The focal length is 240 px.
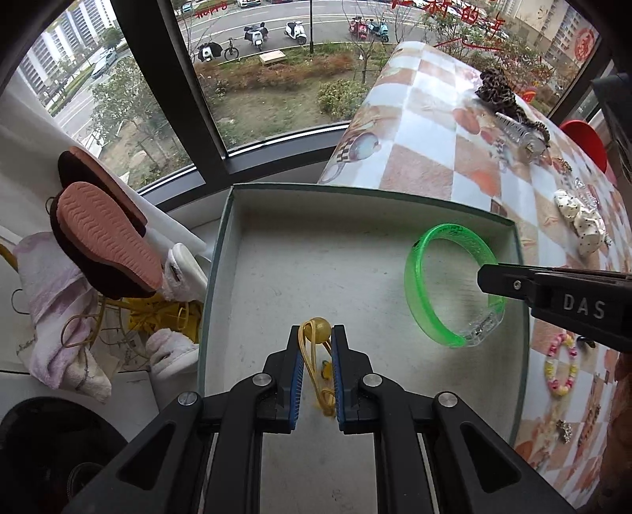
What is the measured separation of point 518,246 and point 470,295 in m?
0.06

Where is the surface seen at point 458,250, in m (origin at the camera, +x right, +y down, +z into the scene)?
(0.111, -0.016, 0.171)

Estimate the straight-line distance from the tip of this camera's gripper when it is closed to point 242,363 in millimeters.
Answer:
58

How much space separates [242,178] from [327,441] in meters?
0.71

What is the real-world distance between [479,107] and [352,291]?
340 mm

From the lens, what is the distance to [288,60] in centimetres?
112.9

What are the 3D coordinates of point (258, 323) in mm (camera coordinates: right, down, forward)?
(-39, 35, 154)

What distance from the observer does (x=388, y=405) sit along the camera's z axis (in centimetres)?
6.5

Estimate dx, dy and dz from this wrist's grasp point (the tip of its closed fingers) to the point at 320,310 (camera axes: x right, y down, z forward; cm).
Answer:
(0.2, -0.9, 2.6)

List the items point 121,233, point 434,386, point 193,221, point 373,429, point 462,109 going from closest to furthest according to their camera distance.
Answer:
point 373,429, point 434,386, point 462,109, point 121,233, point 193,221

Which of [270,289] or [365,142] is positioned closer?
[270,289]

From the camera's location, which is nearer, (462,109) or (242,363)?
(242,363)

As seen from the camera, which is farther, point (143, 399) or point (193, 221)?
point (193, 221)

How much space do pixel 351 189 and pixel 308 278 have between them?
65 millimetres

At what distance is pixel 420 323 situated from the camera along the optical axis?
14.0 cm

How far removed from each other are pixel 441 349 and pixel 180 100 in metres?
0.59

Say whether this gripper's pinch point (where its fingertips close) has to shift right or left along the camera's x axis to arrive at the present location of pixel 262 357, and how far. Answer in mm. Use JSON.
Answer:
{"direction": "left", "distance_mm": 36}

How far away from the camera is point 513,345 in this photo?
144 millimetres

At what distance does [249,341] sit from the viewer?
150 mm

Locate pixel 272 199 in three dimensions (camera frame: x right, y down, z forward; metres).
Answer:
(-0.031, -0.047, 0.155)

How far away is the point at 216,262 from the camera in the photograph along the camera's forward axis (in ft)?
0.45

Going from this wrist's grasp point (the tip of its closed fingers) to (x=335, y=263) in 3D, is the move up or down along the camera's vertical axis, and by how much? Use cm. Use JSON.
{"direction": "up", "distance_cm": 3.9}

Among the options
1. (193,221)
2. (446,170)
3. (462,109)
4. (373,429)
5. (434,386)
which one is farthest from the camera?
(193,221)

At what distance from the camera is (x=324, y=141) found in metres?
0.68

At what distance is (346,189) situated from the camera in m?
0.15

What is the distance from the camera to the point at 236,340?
0.492 ft

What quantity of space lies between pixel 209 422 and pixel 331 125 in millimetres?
835
